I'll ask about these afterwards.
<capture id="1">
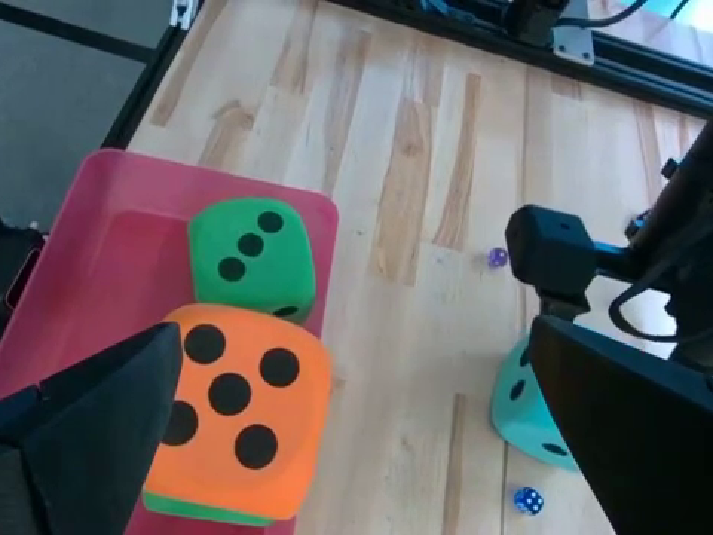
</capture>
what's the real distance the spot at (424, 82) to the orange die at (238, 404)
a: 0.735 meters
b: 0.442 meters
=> b
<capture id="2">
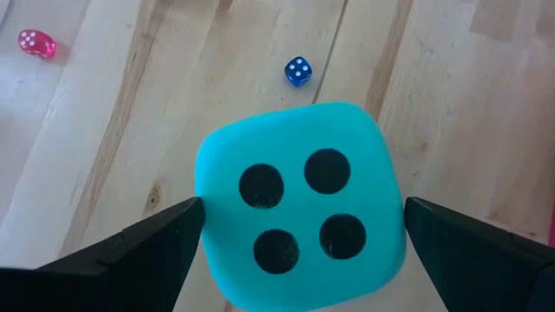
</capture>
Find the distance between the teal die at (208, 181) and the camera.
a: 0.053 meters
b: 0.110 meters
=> b
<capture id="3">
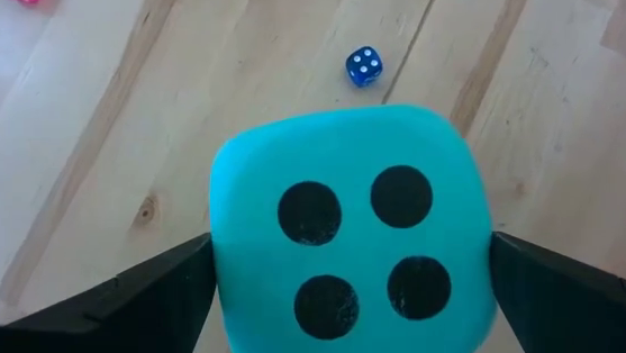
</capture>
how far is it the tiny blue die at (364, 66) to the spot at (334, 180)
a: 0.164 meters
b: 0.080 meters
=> b
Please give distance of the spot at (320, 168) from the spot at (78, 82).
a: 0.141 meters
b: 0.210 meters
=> a
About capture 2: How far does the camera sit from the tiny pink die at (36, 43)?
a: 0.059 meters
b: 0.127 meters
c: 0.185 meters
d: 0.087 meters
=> c
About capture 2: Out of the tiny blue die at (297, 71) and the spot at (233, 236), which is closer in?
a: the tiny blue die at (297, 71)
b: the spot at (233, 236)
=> b
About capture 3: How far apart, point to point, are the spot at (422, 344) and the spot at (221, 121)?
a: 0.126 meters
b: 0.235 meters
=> a
